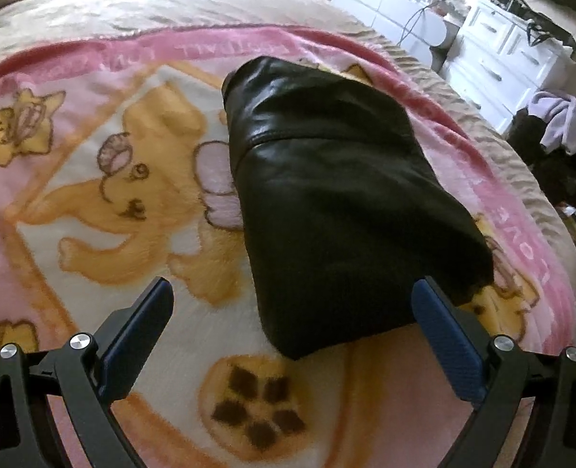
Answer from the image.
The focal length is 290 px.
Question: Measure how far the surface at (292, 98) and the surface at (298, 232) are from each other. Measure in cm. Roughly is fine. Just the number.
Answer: 14

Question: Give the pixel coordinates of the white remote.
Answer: Not in frame.

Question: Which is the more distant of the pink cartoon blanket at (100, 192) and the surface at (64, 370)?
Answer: pink cartoon blanket at (100, 192)

